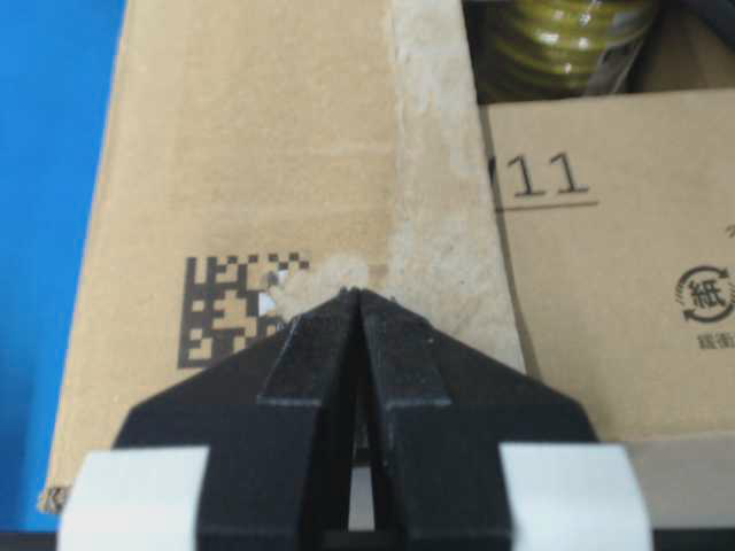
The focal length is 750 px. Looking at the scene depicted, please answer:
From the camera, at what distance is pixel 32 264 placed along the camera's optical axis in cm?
28.0

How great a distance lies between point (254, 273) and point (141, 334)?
0.03 metres

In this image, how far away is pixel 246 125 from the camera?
0.20 metres

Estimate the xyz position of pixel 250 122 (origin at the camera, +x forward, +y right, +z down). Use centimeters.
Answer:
(19.6, -2.9, -4.3)

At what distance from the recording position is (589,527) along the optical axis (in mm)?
79

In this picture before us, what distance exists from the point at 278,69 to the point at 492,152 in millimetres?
63

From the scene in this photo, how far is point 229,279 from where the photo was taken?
0.562ft

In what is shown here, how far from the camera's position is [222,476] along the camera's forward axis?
0.08 m

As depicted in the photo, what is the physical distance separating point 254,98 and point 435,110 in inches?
1.92

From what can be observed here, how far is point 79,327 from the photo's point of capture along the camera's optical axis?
0.17 metres

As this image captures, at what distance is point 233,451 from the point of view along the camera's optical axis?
0.280 feet

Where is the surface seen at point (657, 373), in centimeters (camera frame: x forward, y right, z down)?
(16.3, 6.4, 1.9)

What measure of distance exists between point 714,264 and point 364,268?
0.269ft

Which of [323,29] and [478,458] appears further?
[323,29]

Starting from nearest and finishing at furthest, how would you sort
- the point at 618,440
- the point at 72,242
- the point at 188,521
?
the point at 188,521, the point at 618,440, the point at 72,242

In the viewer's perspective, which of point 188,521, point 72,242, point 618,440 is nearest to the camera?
point 188,521

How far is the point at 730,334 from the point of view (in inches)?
6.56

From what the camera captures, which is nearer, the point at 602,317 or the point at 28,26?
the point at 602,317

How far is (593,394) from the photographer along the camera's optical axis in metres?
0.16

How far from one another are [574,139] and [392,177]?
50 mm

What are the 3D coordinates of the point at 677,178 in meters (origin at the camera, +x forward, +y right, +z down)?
(0.186, 0.078, -0.027)

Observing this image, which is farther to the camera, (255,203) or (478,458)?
(255,203)

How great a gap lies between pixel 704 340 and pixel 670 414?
0.066 feet
